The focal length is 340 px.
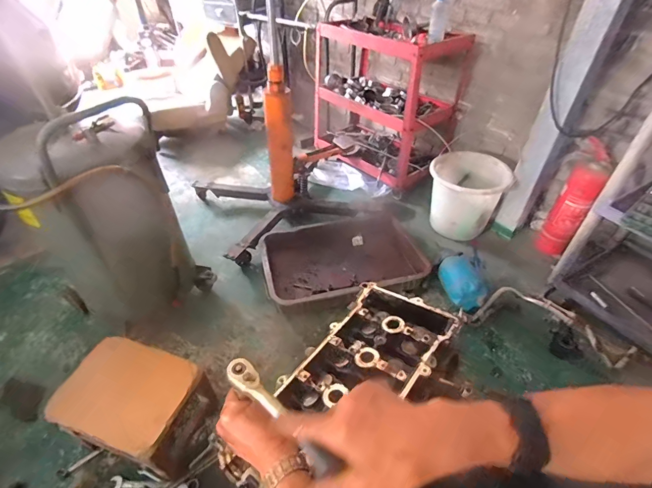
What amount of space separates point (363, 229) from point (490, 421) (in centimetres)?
135.5

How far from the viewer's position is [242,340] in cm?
119.9

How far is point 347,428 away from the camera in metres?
0.296

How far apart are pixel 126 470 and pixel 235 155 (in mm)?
1907

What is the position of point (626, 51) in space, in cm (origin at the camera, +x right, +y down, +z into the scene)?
(98.4, -63.2, 112.9)

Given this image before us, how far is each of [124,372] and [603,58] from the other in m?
1.745

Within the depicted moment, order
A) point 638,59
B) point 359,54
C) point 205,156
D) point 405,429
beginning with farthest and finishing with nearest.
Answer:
point 205,156 → point 359,54 → point 638,59 → point 405,429

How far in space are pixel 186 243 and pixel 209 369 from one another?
1.536 feet

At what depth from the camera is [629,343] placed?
1.089 metres

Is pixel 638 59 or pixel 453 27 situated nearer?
pixel 638 59

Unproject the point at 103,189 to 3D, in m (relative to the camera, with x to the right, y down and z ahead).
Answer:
(-0.726, -0.177, 1.124)

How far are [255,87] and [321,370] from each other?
2.152 m

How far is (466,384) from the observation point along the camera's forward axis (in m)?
1.054

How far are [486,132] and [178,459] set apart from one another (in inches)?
69.85

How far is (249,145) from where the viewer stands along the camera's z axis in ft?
7.830

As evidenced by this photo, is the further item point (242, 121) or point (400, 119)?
point (242, 121)

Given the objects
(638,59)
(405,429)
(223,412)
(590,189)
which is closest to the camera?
(405,429)

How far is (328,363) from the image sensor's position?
606 millimetres

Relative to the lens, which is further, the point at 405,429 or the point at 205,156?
the point at 205,156

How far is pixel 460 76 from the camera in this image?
1633 millimetres

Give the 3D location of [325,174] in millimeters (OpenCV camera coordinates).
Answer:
(-4, -380, 1876)

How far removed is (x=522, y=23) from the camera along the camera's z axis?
135.8 centimetres

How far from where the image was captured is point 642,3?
104.3cm
